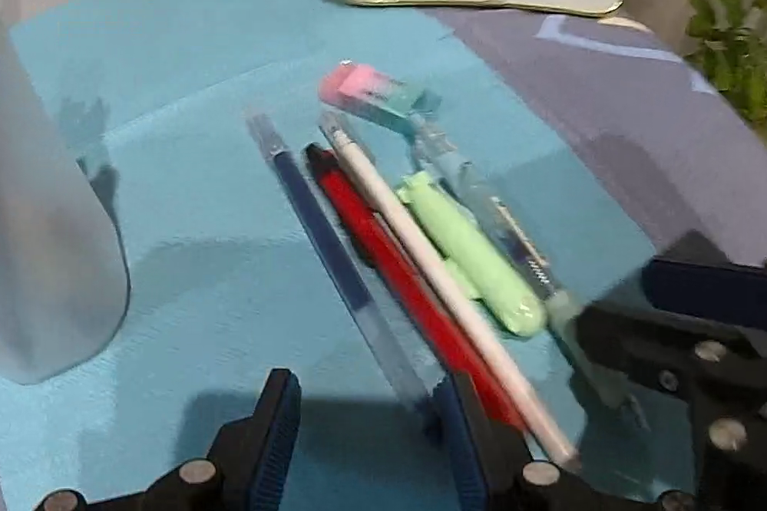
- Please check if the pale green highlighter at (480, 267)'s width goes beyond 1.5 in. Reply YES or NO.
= NO.
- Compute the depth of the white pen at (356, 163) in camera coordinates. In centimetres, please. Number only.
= 16.3
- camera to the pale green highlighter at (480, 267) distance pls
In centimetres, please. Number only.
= 14.3
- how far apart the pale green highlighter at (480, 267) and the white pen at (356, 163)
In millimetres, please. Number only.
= 57
